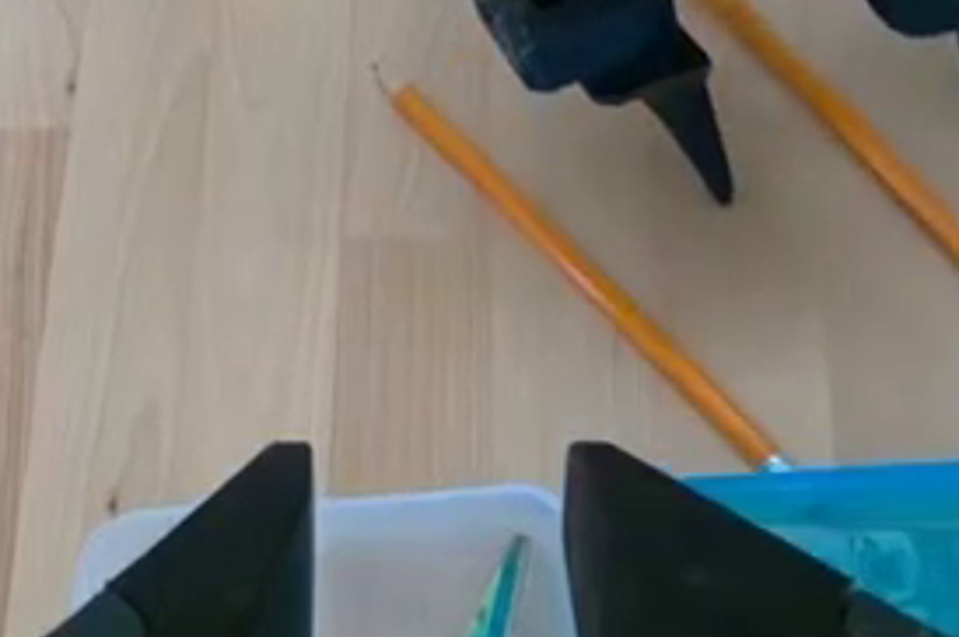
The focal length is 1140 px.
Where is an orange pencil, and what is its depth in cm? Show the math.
Location: (411, 103)
Opposite edges: (400, 90), (778, 469)
Size in the image = √((778 - 400)² + (469 - 90)²) = 535 px
Actual size ≈ 16.2 cm
Distance from the camera = focal length × actual size / size in the image = 1140 × 16.2 / 535 = 34.5 cm
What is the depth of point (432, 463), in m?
0.329
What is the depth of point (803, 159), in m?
0.345
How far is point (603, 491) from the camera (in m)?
0.099
